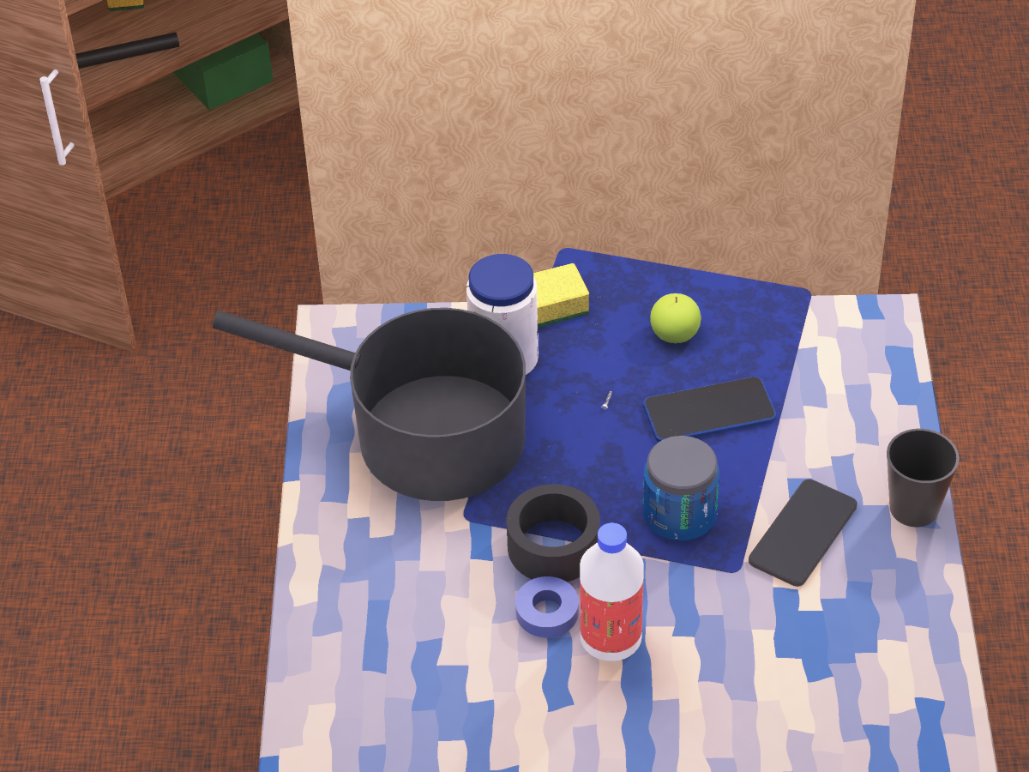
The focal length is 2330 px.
front-most of the sponge near <561, 295>, the bottle near <611, 596>: The bottle
front-most of pixel <969, 571>, the pot near <426, 396>: The pot near <426, 396>
front-most of pixel <665, 256>, the phone near <710, 409>: The phone near <710, 409>
the bottle near <611, 596> to the phone near <710, 409> dist: 0.4 m
pixel <318, 437> range from camera: 2.7 m
pixel <637, 310> camera depth: 2.9 m
